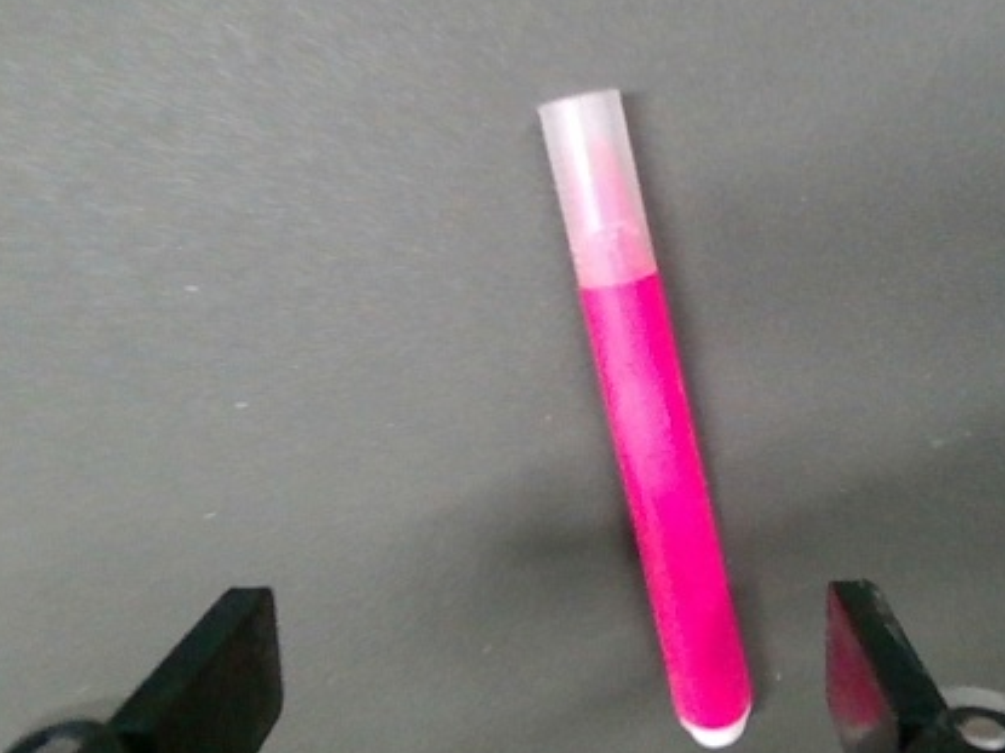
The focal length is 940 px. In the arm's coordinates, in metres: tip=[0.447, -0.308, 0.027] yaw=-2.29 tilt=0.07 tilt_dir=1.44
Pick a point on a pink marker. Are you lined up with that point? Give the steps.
Pink marker: pixel (616, 274)
Going straight down, the gripper lands at: (577, 561)
Error right in the picture: about 0.011 m
Error up in the picture: about 0.062 m
Picture right, in the arm's axes = (cos(yaw), sin(yaw)) = (cos(-2.29), sin(-2.29)) = (-0.659, -0.752)
Picture up, in the arm's axes = (-sin(yaw), cos(yaw)) = (0.752, -0.659)
Move = error right * picture right + error up * picture up = 0.011 * (-0.659, -0.752) + 0.062 * (0.752, -0.659) = (0.039, -0.049) m
Target = tip + move = (0.447, -0.308) + (0.039, -0.049) = (0.486, -0.357) m
Distance to move = sqrt(0.039^2 + (-0.049)^2) = 0.063 m
Lined up (within 0.02 m)? 0.063 >= 0.02, so no
